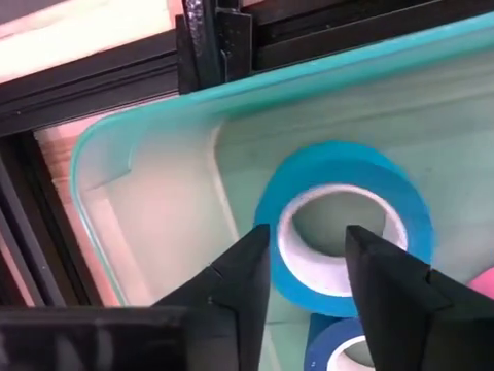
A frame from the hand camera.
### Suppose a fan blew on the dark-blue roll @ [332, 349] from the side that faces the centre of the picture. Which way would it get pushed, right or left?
Right.

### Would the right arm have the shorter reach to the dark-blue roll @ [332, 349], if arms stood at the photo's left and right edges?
Yes.

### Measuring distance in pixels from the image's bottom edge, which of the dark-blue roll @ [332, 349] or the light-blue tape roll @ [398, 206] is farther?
The light-blue tape roll.

